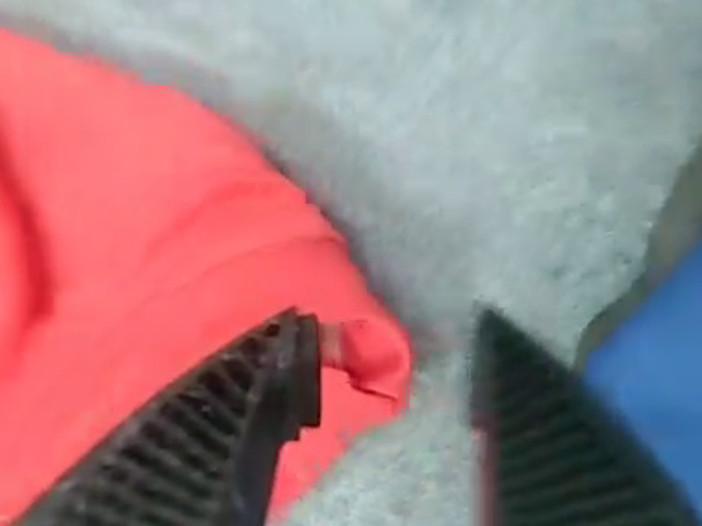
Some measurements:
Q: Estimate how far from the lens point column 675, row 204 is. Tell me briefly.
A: 0.187 m from the camera.
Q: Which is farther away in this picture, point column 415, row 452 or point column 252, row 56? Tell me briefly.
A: Point column 415, row 452, by depth.
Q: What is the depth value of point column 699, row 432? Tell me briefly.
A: Approximately 0.160 m.
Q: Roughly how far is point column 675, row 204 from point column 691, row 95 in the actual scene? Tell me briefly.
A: Roughly 0.025 m.
